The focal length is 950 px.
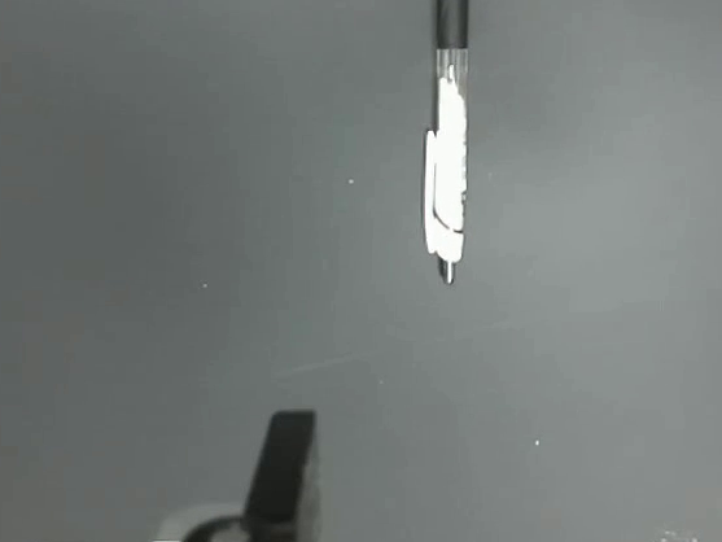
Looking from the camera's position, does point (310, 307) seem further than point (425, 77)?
Yes

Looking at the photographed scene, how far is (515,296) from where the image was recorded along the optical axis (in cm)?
37.1

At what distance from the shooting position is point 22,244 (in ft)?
1.227

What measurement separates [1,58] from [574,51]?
0.681ft

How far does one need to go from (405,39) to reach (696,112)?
11.1 cm

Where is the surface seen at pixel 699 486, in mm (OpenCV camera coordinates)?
(141, 90, 387)

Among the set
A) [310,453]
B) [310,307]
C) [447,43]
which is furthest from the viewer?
[310,307]

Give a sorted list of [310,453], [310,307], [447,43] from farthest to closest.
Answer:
[310,307] → [447,43] → [310,453]

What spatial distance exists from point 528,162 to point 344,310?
0.298 ft

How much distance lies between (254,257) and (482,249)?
88 millimetres

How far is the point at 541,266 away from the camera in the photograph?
0.367 meters

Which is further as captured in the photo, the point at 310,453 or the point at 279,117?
the point at 279,117

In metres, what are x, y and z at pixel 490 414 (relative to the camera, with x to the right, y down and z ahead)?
(0.053, 0.059, 0.383)

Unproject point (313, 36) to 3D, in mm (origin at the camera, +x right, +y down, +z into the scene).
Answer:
(-17, -84, 350)

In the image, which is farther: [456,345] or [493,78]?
[456,345]

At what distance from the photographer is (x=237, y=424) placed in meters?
0.388

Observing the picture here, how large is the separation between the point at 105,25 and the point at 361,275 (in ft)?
0.425

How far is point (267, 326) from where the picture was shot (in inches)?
14.87

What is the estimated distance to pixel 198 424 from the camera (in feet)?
1.276

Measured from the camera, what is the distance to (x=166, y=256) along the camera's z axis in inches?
14.66

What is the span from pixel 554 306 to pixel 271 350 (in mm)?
113

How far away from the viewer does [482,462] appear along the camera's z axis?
0.388 meters

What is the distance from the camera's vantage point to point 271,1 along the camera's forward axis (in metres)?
0.348
